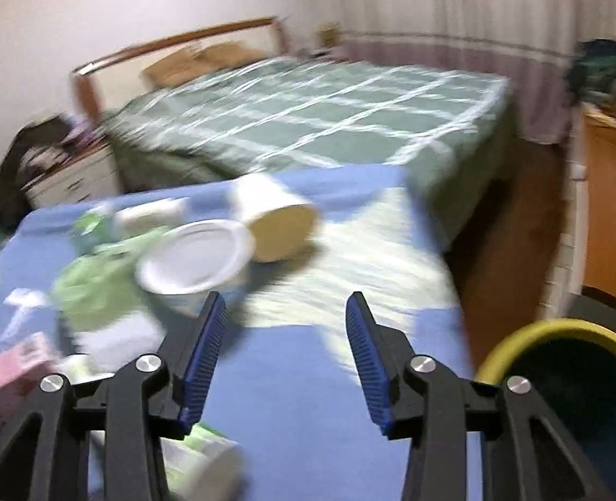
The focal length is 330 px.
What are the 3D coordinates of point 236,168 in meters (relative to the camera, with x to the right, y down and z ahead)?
(-0.210, -0.240, 0.939)

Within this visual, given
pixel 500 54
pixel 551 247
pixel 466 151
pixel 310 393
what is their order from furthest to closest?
pixel 500 54 > pixel 551 247 > pixel 466 151 > pixel 310 393

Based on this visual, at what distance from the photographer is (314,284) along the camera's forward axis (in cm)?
29.7

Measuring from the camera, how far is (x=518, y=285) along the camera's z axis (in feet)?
3.909

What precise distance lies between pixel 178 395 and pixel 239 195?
27.7 centimetres

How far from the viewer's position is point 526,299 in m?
1.122

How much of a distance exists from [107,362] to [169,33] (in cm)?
263.6

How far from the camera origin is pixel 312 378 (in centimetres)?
22.5

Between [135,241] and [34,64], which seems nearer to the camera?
[135,241]

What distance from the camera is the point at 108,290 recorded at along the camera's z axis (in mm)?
236

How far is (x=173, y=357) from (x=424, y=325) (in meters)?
0.213

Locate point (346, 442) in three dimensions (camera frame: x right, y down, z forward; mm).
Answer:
(26, 122, 184)

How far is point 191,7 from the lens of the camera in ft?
6.497

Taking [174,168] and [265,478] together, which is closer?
[265,478]

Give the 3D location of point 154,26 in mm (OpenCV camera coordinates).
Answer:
(-1127, -1657, 1861)

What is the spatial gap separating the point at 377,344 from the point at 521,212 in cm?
188.3

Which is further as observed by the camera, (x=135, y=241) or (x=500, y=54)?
(x=500, y=54)

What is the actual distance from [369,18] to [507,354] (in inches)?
128.10

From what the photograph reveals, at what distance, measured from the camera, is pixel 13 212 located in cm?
139.0

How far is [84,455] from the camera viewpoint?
54mm

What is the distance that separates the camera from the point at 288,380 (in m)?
0.226

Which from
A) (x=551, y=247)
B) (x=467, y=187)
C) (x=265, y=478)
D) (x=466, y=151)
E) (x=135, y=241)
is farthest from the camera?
(x=551, y=247)

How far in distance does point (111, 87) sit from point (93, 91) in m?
0.137
